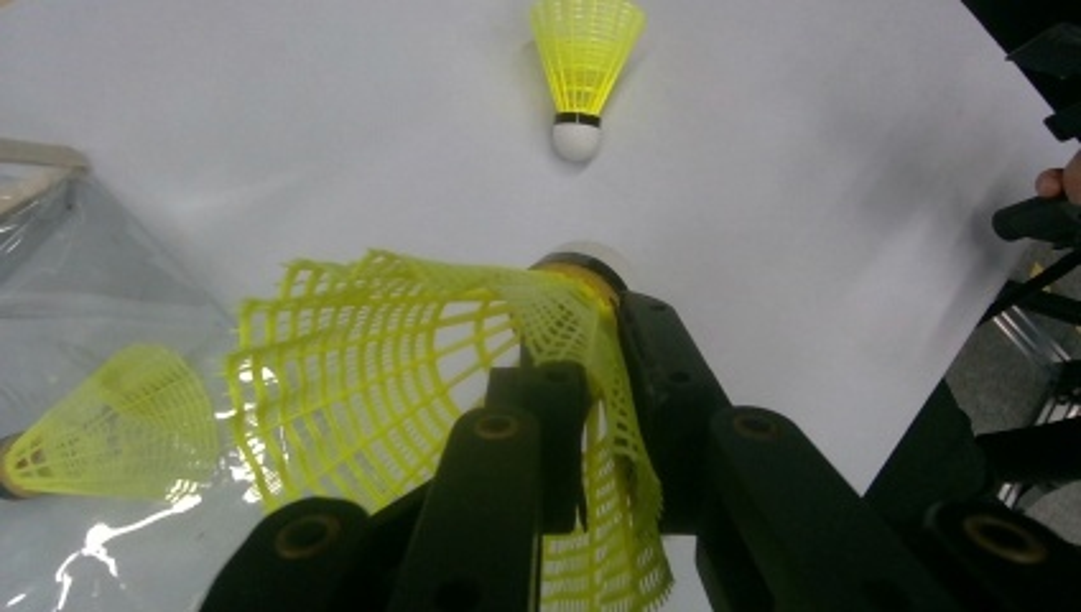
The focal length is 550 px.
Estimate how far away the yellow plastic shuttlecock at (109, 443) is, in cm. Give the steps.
True span ≈ 5.2 cm
Edge pixels: (109, 360), (109, 495)
Span in pixels = 495 - 360 = 135 px
Distance from the camera = focal length × true span / span in pixels = 550 × 5.2 / 135 = 21.2 cm
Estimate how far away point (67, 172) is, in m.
0.249
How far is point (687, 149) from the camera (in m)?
0.347
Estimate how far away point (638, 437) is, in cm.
8.0
